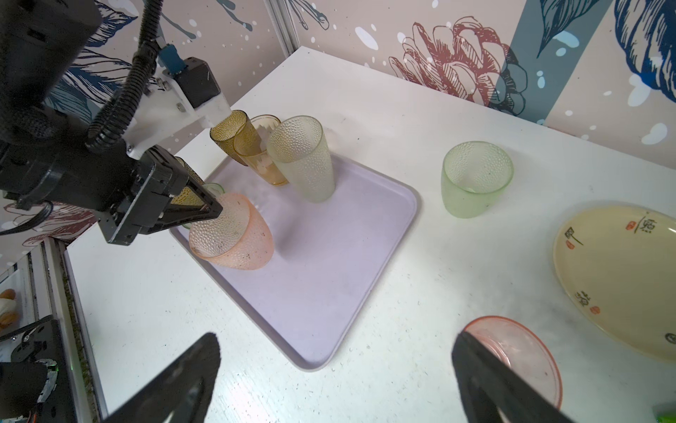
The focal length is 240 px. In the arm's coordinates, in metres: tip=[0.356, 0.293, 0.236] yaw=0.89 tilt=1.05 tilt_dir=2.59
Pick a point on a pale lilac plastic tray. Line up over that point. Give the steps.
Pale lilac plastic tray: pixel (301, 297)
Spot straight below the gripper: (378, 359)
Error right in the picture ≈ -0.098 m
Error up in the picture ≈ 0.071 m
Picture right, in the arm's axes = (cos(yaw), sin(yaw)) = (cos(0.89), sin(0.89)) = (0.629, 0.777)
Picture up, in the arm's axes = (-sin(yaw), cos(yaw)) = (-0.777, 0.629)
Move = error right × picture right + error up × picture up = -0.098 × (0.629, 0.777) + 0.071 × (-0.777, 0.629) = (-0.117, -0.031) m
Goal = tip + move = (0.356, 0.293) + (-0.117, -0.031) = (0.239, 0.262) m
Length of the move = √((-0.117)² + (-0.031)²) = 0.121 m
Lined up to begin with (within 0.02 m)? 0.121 ≥ 0.02, so no
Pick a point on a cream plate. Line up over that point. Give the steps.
Cream plate: pixel (616, 244)
Spot straight below the gripper: (378, 359)
Error right in the picture ≈ 0.284 m
Error up in the picture ≈ 0.101 m
Picture right, in the arm's axes = (cos(yaw), sin(yaw)) = (cos(0.89), sin(0.89)) = (0.629, 0.777)
Picture up, in the arm's axes = (-sin(yaw), cos(yaw)) = (-0.777, 0.629)
Move = error right × picture right + error up × picture up = 0.284 × (0.629, 0.777) + 0.101 × (-0.777, 0.629) = (0.100, 0.284) m
Goal = tip + move = (0.356, 0.293) + (0.100, 0.284) = (0.456, 0.577) m
Length of the move = √(0.100² + 0.284²) = 0.301 m
Lined up to begin with (within 0.02 m)? 0.301 ≥ 0.02, so no
